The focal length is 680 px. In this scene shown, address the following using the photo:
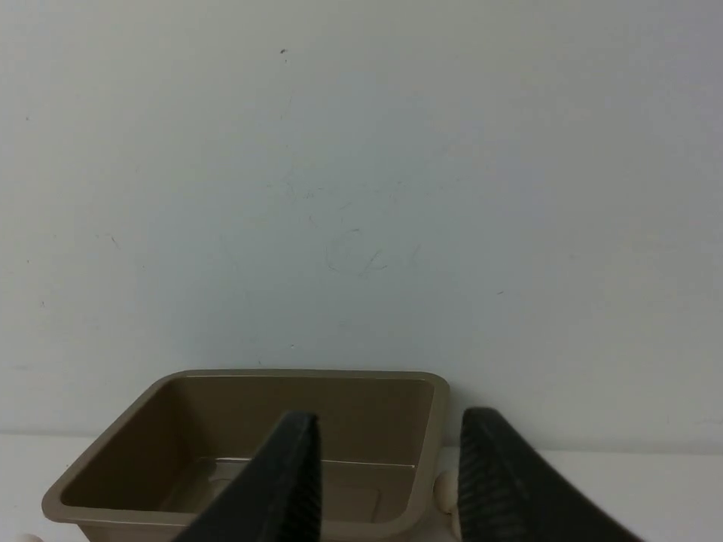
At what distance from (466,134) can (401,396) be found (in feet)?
0.843

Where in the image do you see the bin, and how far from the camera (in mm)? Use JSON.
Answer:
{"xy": [291, 374], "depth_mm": 689}

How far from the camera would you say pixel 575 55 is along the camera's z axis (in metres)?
0.540

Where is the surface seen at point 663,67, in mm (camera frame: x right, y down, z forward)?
(233, -157, 531)

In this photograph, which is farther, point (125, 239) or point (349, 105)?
point (125, 239)

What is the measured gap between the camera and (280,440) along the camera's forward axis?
0.335ft

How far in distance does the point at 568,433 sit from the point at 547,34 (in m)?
0.380

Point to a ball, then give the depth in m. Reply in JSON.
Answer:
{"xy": [445, 490], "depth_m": 0.596}

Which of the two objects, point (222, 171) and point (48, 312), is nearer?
point (222, 171)

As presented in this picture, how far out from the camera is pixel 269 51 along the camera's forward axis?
0.588 meters

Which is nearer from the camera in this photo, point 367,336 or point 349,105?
point 349,105

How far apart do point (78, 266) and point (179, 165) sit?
0.170 meters

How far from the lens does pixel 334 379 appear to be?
2.206 feet

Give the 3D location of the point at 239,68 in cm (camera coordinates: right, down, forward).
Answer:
(-10.6, -17.6, 59.9)

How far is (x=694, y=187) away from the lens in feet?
1.844

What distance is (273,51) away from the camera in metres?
0.588

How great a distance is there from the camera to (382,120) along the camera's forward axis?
0.591 meters

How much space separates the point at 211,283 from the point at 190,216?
7.2cm

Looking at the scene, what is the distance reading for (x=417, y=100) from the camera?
0.578 metres
